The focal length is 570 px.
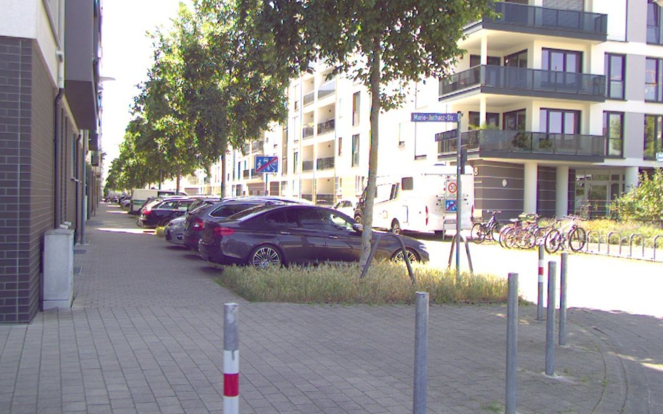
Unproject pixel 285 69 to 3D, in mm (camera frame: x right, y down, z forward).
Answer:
(-834, -2321, 10045)

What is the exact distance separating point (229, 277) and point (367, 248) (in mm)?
2281

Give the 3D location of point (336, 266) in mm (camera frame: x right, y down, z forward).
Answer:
(59, 955, 9682)

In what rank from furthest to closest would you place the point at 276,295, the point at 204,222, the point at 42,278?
the point at 204,222 → the point at 276,295 → the point at 42,278

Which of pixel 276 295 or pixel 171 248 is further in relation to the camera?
pixel 171 248

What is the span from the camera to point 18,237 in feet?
18.8

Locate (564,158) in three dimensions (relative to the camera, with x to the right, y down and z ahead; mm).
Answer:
(11886, -2397, 31695)

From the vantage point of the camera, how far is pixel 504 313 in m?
8.12

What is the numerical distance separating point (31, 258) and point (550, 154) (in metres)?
26.8

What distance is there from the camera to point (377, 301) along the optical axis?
8340 millimetres

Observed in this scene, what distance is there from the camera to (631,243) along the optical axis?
1980cm

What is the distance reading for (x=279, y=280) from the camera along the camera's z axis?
28.5 feet

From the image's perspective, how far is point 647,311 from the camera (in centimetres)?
888

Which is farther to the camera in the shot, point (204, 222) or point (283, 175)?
point (283, 175)

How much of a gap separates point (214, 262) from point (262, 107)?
1049cm

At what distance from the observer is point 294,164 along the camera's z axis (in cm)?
5346

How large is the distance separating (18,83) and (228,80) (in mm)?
15891

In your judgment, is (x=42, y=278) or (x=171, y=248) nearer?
(x=42, y=278)

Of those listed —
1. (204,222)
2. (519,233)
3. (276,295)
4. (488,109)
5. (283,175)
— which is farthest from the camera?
(283,175)

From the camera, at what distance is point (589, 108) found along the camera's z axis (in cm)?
3060

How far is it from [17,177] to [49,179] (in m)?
2.93

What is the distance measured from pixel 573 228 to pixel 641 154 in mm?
15825

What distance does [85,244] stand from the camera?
1419 cm
